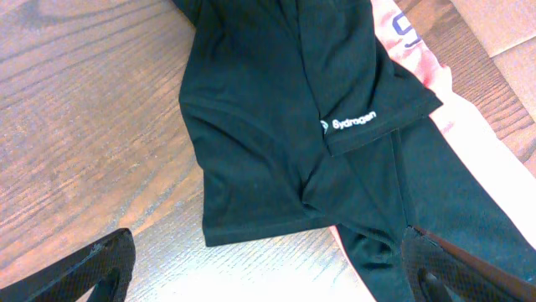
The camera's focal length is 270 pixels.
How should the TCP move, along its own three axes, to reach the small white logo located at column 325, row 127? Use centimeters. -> It's 6.5 centimeters right, 3.1 centimeters down and 21.5 centimeters forward.
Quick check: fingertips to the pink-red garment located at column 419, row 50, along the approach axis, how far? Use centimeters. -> Close to 28.8 centimeters.
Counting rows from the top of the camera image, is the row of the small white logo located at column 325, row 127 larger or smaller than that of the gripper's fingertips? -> The row number is smaller for the small white logo located at column 325, row 127.
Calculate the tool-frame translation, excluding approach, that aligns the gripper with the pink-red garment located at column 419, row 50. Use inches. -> Go 7.5 inches right and 1.7 inches up.
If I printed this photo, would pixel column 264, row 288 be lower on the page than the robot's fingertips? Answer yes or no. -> Yes.
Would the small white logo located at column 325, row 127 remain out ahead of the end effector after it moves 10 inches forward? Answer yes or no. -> No.
